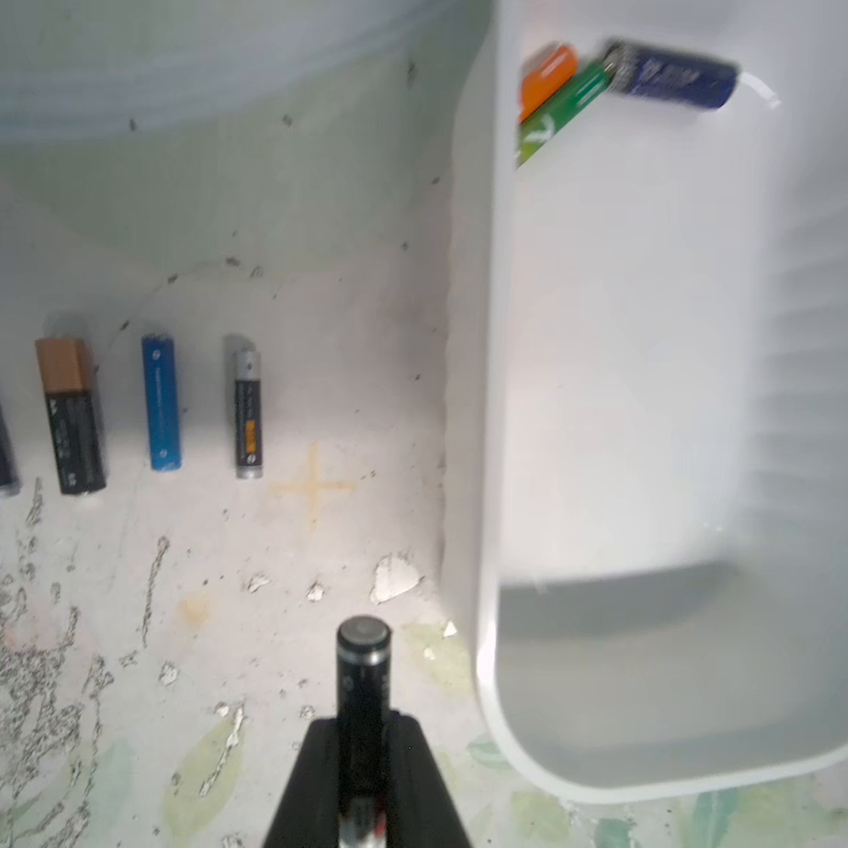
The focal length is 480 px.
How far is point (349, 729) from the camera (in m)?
0.088
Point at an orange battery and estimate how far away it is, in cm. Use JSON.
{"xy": [548, 75], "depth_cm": 16.2}
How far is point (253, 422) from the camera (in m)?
0.167
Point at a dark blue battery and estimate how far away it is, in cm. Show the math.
Position in the image: (652, 72)
Opposite edges: (603, 63), (734, 89)
Size in the image = √((734 − 603)² + (89 − 63)²) = 134 px
Physical size ≈ 4.9 cm
Distance = focal length × physical size ÷ size in the image = 480 × 4.9 ÷ 134 = 17.6 cm
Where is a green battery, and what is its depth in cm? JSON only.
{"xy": [591, 80], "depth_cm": 16.4}
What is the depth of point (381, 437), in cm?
18.3
